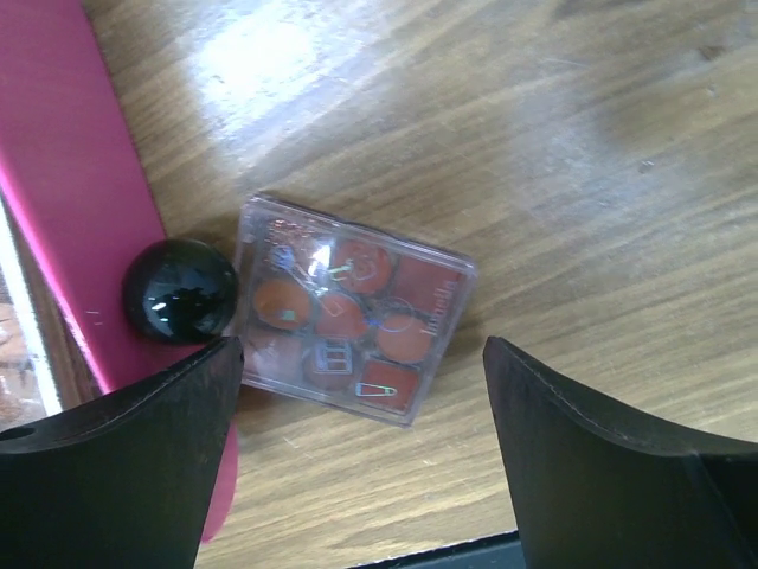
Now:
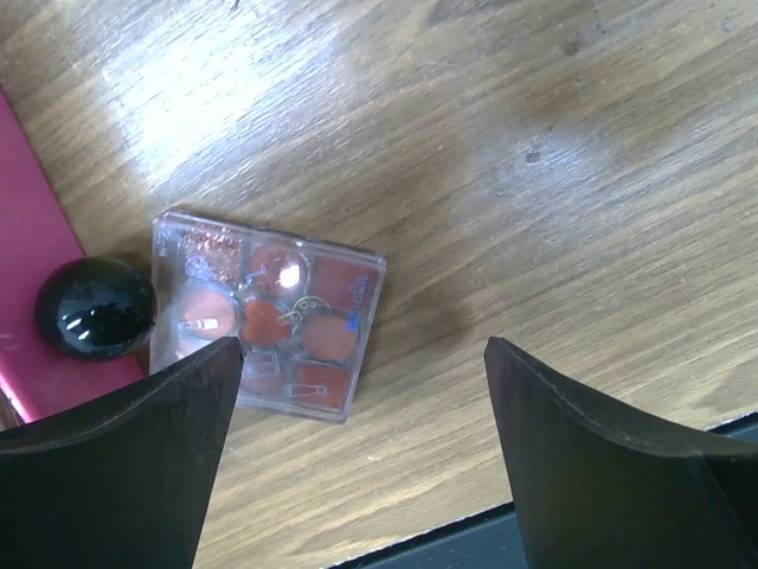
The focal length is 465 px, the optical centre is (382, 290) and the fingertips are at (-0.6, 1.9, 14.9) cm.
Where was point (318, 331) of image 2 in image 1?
[395, 331]
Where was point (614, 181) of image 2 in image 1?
[731, 201]
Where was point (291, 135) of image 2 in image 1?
[393, 127]
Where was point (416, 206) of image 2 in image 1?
[513, 211]
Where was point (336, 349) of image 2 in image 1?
[411, 351]
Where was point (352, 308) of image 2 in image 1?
[434, 312]
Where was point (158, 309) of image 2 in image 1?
[239, 297]
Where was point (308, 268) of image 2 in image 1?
[394, 267]
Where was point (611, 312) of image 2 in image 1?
[704, 338]
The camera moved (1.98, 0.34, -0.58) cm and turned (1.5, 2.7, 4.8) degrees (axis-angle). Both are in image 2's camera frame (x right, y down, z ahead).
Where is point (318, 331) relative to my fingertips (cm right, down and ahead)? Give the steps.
Match in image 1: (395, 331)
Lens distortion: small
With the camera's turn undone = (395, 331) rotated by (-1.5, -2.7, -4.8) degrees = (377, 343)
Disparity in x = 377 − 318 = 59 px
Pixels from centre = 377 − 382 = -5 px
Depth = (focal length × move right − pixels from centre × move ahead) ÷ disparity = (465 × 1.98 − (-5) × (-0.58)) ÷ 59 = (920.7 − 2.9) ÷ 59 = 917.8 ÷ 59 = 15.6 cm
Right of the camera = (x − centre x) × depth ÷ focal length = (318 − 382) × 15.6 ÷ 465 = -2.1 cm
Down from the camera = (y − centre y) × depth ÷ focal length = (331 − 290) × 15.6 ÷ 465 = 1.4 cm
Offset = (right, down, depth) − fingertips = (-2.1, 1.4, 15.6) − (-0.6, 1.9, 14.9) = (-1.5, -0.5, 0.7) cm
Between the fingers? maybe
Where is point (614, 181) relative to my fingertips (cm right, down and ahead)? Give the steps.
Match in image 1: (731, 201)
Lens distortion: small
With the camera's turn undone = (731, 201) rotated by (-1.5, -2.7, -4.8) degrees = (688, 189)
Disparity in x = 688 − 614 = 74 px
Pixels from centre = 688 − 382 = 306 px
Depth = (focal length × move right − pixels from centre × move ahead) ÷ disparity = (465 × 1.98 − 306 × (-0.58)) ÷ 74 = (920.7 − (-177.48)) ÷ 74 = 1098.18 ÷ 74 = 14.8 cm
Right of the camera = (x − centre x) × depth ÷ focal length = (614 − 382) × 14.8 ÷ 465 = 7.4 cm
Down from the camera = (y − centre y) × depth ÷ focal length = (181 − 290) × 14.8 ÷ 465 = -3.5 cm
Offset = (right, down, depth) − fingertips = (7.4, -3.5, 14.8) − (-0.6, 1.9, 14.9) = (8.0, -5.4, -0.1) cm
Between the fingers? no
